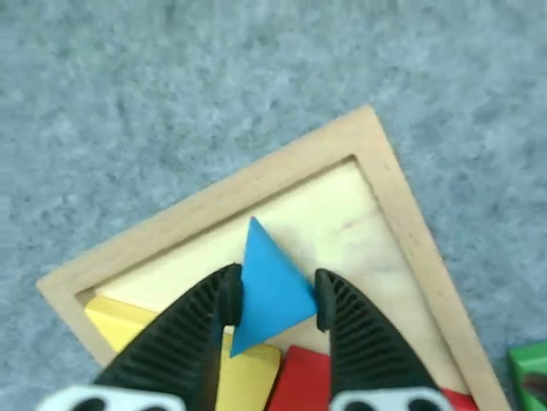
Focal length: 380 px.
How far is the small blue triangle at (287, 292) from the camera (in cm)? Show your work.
Physical size ≈ 2.1 cm
Edges: (243, 287), (313, 296)
Apparent size = √((313 − 243)² + (296 − 287)²) = 71 px
Distance = focal length × physical size ÷ apparent size = 380 × 2.1 ÷ 71 = 11.2 cm
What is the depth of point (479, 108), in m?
0.108
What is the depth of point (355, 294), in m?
0.108
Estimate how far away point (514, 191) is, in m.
0.115
